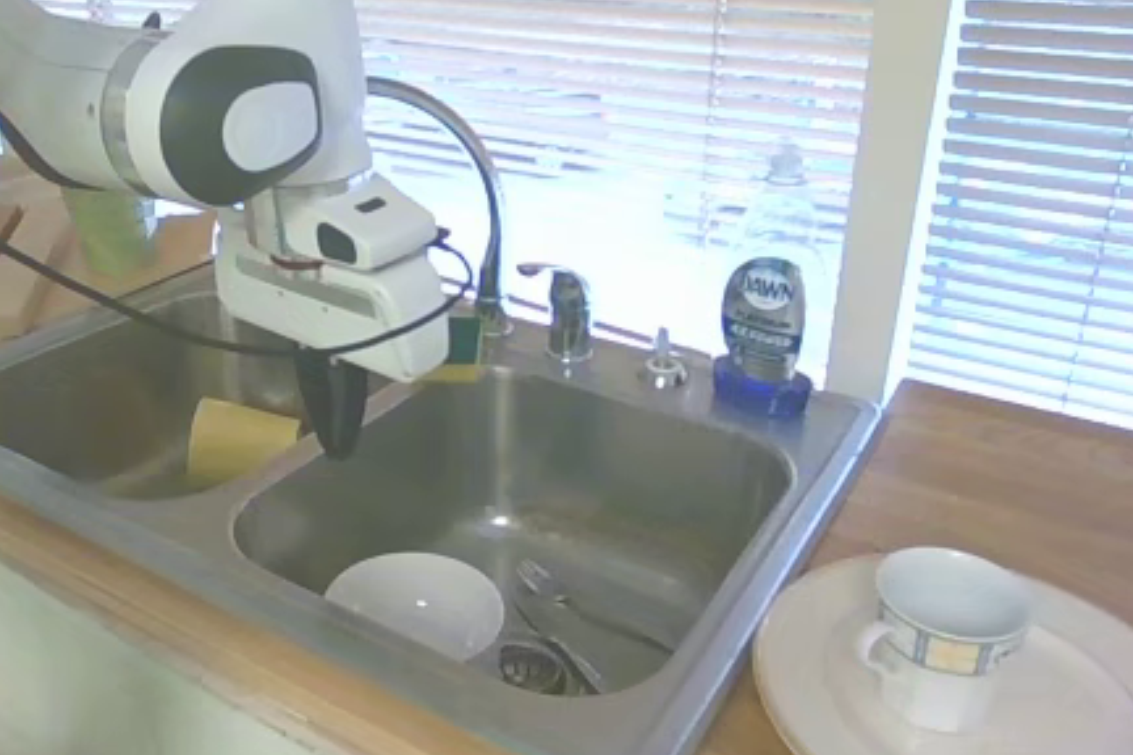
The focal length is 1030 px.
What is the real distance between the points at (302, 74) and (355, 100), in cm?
6.3
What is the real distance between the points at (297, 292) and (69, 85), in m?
0.199
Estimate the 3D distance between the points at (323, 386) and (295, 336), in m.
0.043
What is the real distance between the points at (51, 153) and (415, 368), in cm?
24.6
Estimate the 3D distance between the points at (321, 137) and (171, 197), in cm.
9.2
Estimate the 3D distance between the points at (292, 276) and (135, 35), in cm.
19.1
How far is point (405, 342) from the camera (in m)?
0.635
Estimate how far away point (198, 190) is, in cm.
54.7
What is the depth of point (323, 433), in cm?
75.8
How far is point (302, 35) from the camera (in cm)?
58.6
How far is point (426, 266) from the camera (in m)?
0.645
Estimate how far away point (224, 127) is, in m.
0.534
